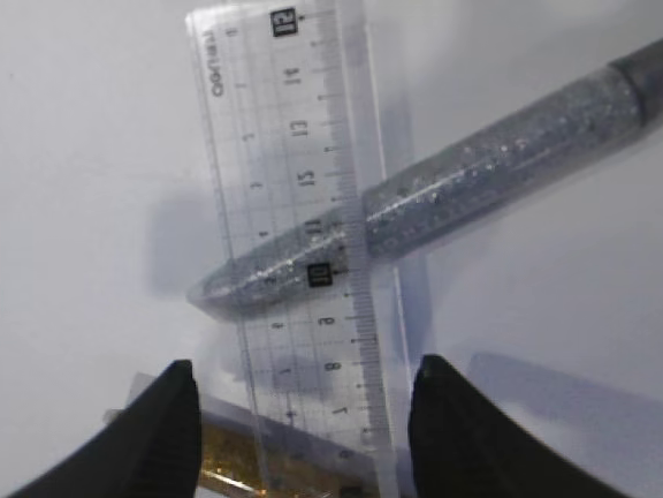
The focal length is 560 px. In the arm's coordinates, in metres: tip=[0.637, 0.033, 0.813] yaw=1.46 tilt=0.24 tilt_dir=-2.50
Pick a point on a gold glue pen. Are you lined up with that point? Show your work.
Gold glue pen: at (265, 475)
Spot straight below the gripper: (309, 350)
Gap right in the image ≈ -0.008 m
Gap up in the image ≈ -0.026 m
Image right, in the arm's axes = (cos(yaw), sin(yaw)) = (cos(1.46), sin(1.46)) = (0.111, 0.994)
Image up, in the arm's axes = (-sin(yaw), cos(yaw)) = (-0.994, 0.111)
Move = gap right × image right + gap up × image up = -0.008 × (0.111, 0.994) + (-0.026) × (-0.994, 0.111) = (0.025, -0.011) m
Target = tip + move = (0.637, 0.033) + (0.025, -0.011) = (0.662, 0.022) m
Distance to move = √(0.025² + (-0.011)²) = 0.027 m
Lined up (within 0.02 m)? 0.027 ≥ 0.02, so no
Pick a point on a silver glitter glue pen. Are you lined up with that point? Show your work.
Silver glitter glue pen: at (478, 167)
Spot straight below the gripper: (309, 350)
Gap right in the image ≈ 0.034 m
Gap up in the image ≈ 0.044 m
Image right, in the arm's axes = (cos(yaw), sin(yaw)) = (cos(1.46), sin(1.46)) = (0.111, 0.994)
Image up, in the arm's axes = (-sin(yaw), cos(yaw)) = (-0.994, 0.111)
Move = gap right × image right + gap up × image up = 0.034 × (0.111, 0.994) + 0.044 × (-0.994, 0.111) = (-0.040, 0.039) m
Target = tip + move = (0.637, 0.033) + (-0.040, 0.039) = (0.597, 0.072) m
Distance to move = √((-0.040)² + 0.039²) = 0.056 m
Lined up (within 0.02 m)? 0.056 ≥ 0.02, so no
